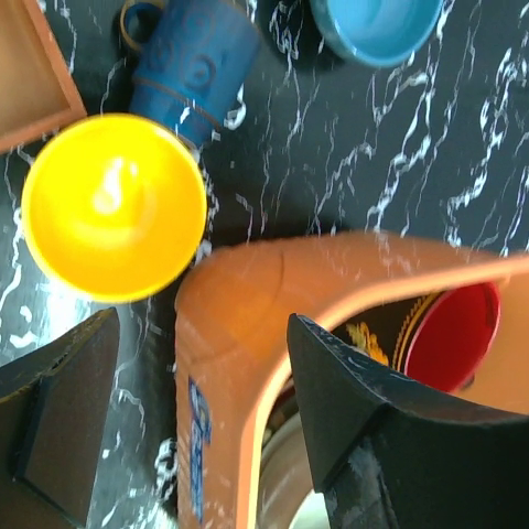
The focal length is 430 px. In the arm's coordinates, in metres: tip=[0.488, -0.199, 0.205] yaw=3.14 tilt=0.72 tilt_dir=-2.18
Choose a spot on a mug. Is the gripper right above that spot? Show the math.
Mug: at (198, 55)
Spot straight below the gripper: (100, 234)
Error right in the picture: about 0.055 m
Error up in the picture: about 0.108 m
Picture right, in the arm's axes = (cos(yaw), sin(yaw)) = (cos(3.14), sin(3.14)) = (-1.000, 0.002)
Picture up, in the arm's axes = (-sin(yaw), cos(yaw)) = (-0.002, -1.000)
Move = error right * picture right + error up * picture up = 0.055 * (-1.000, 0.002) + 0.108 * (-0.002, -1.000) = (-0.055, -0.108) m
New position = tip + move = (0.488, -0.199) + (-0.055, -0.108) = (0.433, -0.307) m
Distance to move = sqrt((-0.055)^2 + (-0.108)^2) = 0.121 m
Lined up (within 0.02 m)? 0.121 >= 0.02, so no
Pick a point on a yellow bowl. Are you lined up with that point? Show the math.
Yellow bowl: at (115, 201)
Spot straight below the gripper: (100, 234)
Error right in the picture: about 0.012 m
Error up in the picture: about 0.021 m
Picture right, in the arm's axes = (cos(yaw), sin(yaw)) = (cos(3.14), sin(3.14)) = (-1.000, 0.002)
Picture up, in the arm's axes = (-sin(yaw), cos(yaw)) = (-0.002, -1.000)
Move = error right * picture right + error up * picture up = 0.012 * (-1.000, 0.002) + 0.021 * (-0.002, -1.000) = (-0.012, -0.021) m
New position = tip + move = (0.488, -0.199) + (-0.012, -0.021) = (0.476, -0.220) m
Distance to move = sqrt((-0.012)^2 + (-0.021)^2) = 0.024 m
Lined up (within 0.02 m)? 0.024 >= 0.02, so no
